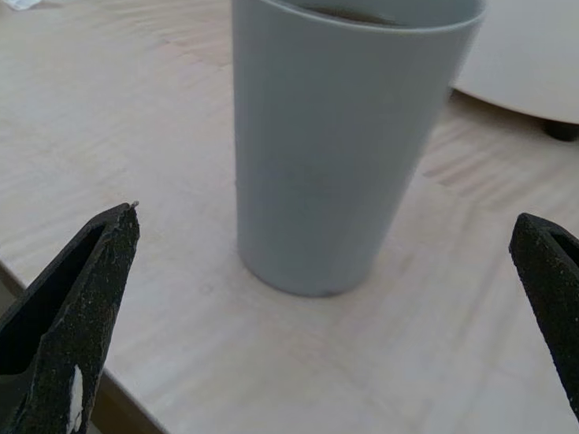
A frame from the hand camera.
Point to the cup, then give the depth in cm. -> 345,113, 15.3 centimeters
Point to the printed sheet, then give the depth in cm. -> Not in this picture.
